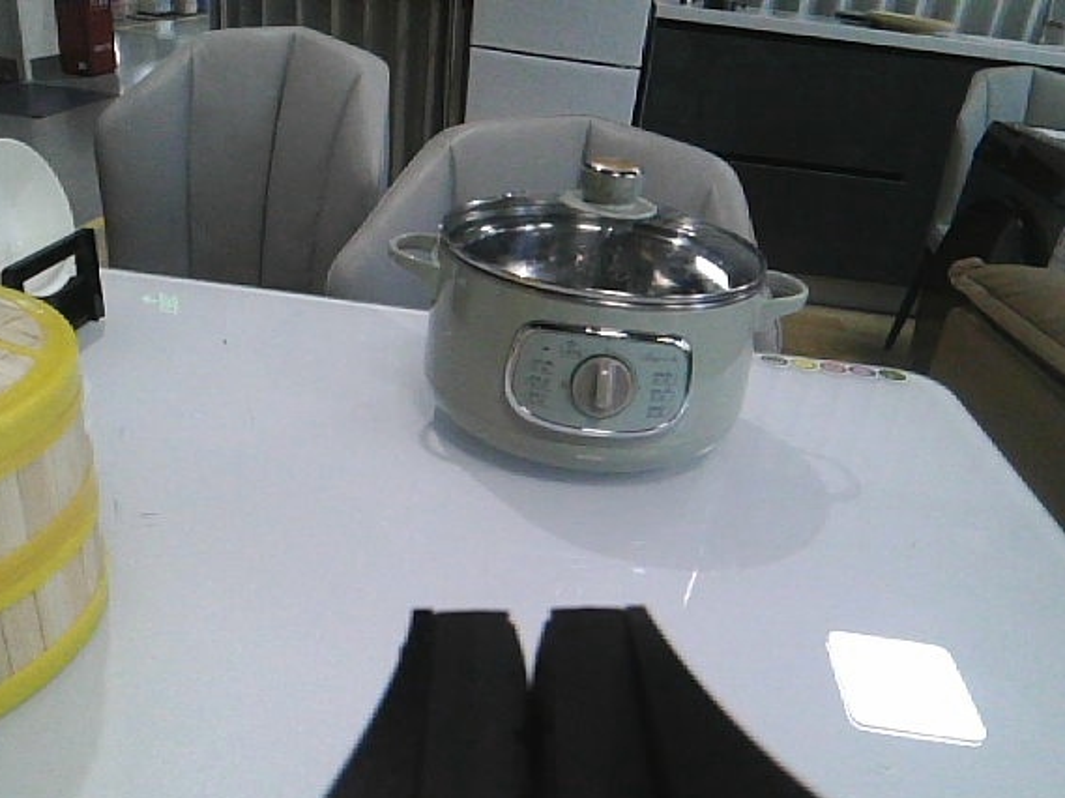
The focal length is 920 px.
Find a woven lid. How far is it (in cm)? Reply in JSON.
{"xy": [4, 383], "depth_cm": 39.2}
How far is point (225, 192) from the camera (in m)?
1.513
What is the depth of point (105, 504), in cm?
56.3
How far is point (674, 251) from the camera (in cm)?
66.6
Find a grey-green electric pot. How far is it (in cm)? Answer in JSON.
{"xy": [590, 341], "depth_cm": 57.6}
